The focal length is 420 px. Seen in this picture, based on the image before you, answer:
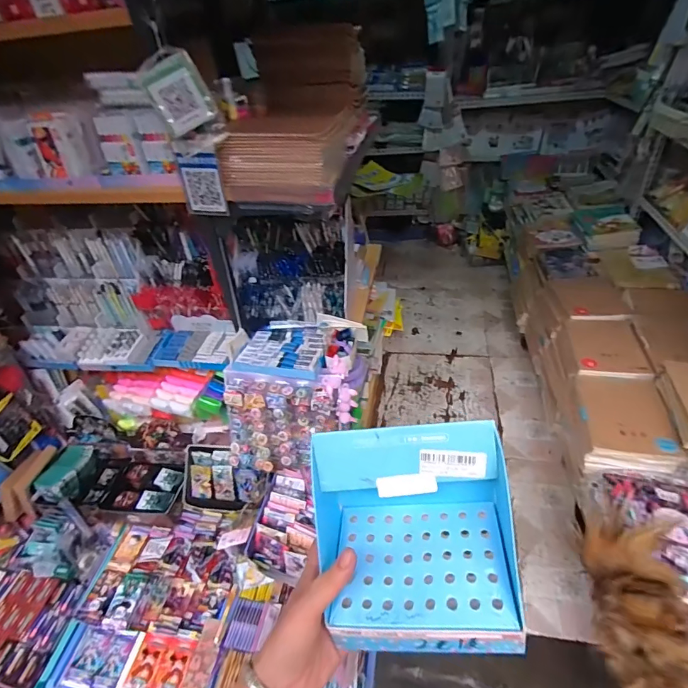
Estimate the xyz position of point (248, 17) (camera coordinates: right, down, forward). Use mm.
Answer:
(-258, -878, 1137)

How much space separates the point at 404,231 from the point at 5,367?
6.795ft

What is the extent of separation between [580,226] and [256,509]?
66.27 inches

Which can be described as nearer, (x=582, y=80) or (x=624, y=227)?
(x=624, y=227)

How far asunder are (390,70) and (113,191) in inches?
71.72

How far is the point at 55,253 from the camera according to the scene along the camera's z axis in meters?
1.358

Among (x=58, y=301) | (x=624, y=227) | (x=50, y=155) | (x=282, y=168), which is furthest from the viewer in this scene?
(x=624, y=227)

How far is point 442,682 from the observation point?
39.84 inches

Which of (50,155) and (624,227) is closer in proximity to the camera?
(50,155)

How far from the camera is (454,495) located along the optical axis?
41.7cm

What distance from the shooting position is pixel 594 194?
187.8 cm

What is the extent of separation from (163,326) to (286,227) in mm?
512

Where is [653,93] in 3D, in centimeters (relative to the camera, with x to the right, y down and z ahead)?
(104.7, -84.7, 142.8)

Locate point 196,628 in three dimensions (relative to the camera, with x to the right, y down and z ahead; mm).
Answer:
(-361, 696, 1034)

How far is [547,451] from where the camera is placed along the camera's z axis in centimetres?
138.7

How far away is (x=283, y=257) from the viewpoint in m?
1.201

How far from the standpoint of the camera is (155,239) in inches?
50.59

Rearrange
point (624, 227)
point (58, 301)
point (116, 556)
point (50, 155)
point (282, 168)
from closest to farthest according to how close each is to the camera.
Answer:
point (282, 168)
point (50, 155)
point (116, 556)
point (58, 301)
point (624, 227)

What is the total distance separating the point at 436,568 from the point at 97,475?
1.294 m

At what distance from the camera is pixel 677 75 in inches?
53.16

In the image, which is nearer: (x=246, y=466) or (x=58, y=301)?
(x=246, y=466)

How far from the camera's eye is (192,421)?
1326 mm

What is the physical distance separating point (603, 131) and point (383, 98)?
42.89 inches
